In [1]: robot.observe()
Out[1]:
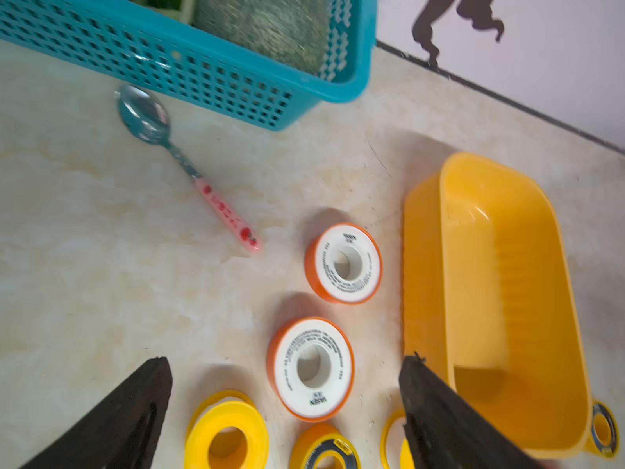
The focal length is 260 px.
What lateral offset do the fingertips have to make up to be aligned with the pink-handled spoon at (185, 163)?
8.2 centimeters to the left
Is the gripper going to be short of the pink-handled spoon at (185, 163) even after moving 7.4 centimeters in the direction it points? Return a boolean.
true
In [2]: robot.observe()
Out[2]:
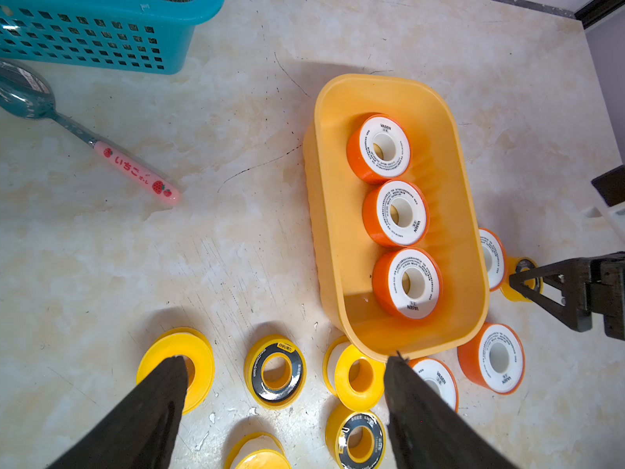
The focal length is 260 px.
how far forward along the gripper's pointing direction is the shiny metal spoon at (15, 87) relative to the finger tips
roughly 17.2 centimeters
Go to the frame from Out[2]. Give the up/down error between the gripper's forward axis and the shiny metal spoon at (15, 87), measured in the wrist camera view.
8.7 centimeters up
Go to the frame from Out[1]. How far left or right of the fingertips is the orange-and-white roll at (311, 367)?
2.9 centimeters to the right
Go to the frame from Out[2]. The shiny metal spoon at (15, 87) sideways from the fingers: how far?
21.1 centimeters to the left
